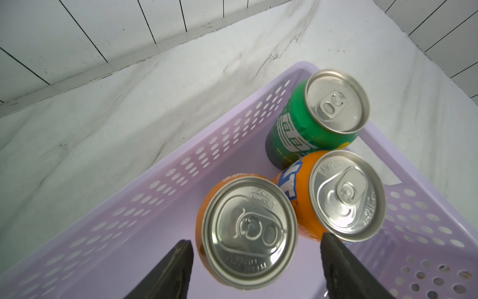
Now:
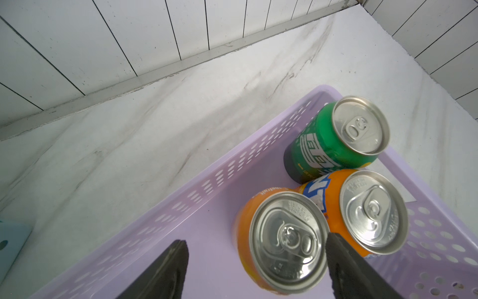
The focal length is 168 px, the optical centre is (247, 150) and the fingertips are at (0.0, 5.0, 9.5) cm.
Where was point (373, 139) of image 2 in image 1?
[351, 116]
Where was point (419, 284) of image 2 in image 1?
[405, 268]
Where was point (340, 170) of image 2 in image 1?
[315, 152]
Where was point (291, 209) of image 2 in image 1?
[253, 196]
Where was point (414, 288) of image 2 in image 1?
[400, 272]
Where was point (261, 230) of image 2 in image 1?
[218, 221]
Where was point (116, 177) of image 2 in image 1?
[84, 170]
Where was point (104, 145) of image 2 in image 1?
[70, 138]
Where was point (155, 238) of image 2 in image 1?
[125, 233]
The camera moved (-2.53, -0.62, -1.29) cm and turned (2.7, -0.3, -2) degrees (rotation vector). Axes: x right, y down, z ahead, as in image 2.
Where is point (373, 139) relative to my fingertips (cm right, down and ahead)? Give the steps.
In image 1: (351, 116)
Lens distortion: small
Corrected for the turn = (351, 116) rotated by (-2.7, 0.3, 2) degrees = (352, 128)
Shift in x = 352 − 373 = -21 px
Pixels from centre = 352 − 247 = 105 px
Depth = (focal length × move right − pixels from centre × move ahead) / shift = (168 × (-2.53) − 105 × (-1.29)) / (-21) = (-425.04 − (-135.45)) / (-21) = -289.59 / (-21) = 13.8 cm
Right of the camera = (x − centre x) × depth / focal length = (373 − 247) × 13.8 / 168 = 10.4 cm
Down from the camera = (y − centre y) × depth / focal length = (139 − 150) × 13.8 / 168 = -0.9 cm
From the fingertips = (right, down, depth) − fingertips = (10.4, -0.9, 13.8) − (0.0, 5.0, 9.5) = (10.4, -5.9, 4.3) cm
Is that point where the fingertips would close? no
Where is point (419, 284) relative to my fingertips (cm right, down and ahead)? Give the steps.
In image 1: (405, 268)
Lens distortion: small
Corrected for the turn = (405, 268) rotated by (-2.7, 0.3, 2) degrees = (408, 287)
Shift in x = 408 − 419 = -11 px
Pixels from centre = 408 − 247 = 161 px
Depth = (focal length × move right − pixels from centre × move ahead) / shift = (168 × (-2.53) − 161 × (-1.29)) / (-11) = (-425.04 − (-207.69)) / (-11) = -217.35 / (-11) = 19.8 cm
Right of the camera ≈ 20.4 cm
Down from the camera ≈ 15.0 cm
From the fingertips = (right, down, depth) − fingertips = (20.4, 15.0, 19.8) − (0.0, 5.0, 9.5) = (20.4, 10.0, 10.3) cm
Is that point where the fingertips would close? no
